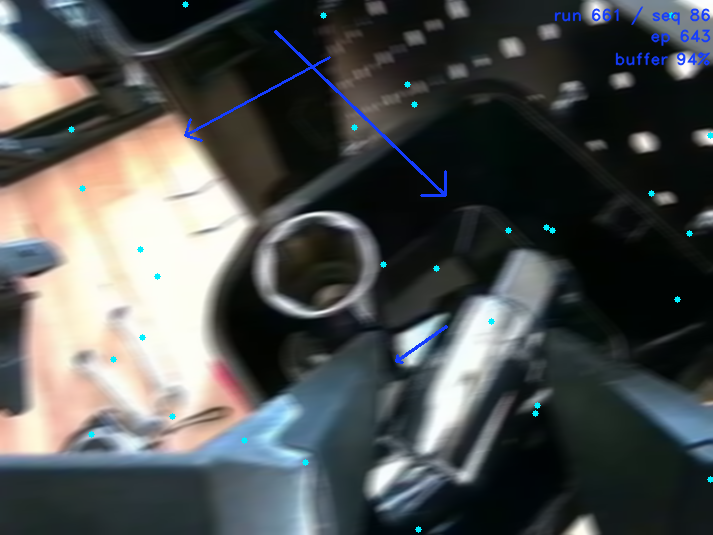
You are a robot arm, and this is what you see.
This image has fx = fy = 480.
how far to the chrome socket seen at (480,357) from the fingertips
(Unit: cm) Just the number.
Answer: 0.9
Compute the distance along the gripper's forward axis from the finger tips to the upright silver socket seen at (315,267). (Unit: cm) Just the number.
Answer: 2.4
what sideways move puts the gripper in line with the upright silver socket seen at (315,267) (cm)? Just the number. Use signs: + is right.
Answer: -3.9
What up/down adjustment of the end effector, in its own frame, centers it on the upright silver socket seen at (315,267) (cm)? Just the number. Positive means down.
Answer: -1.1
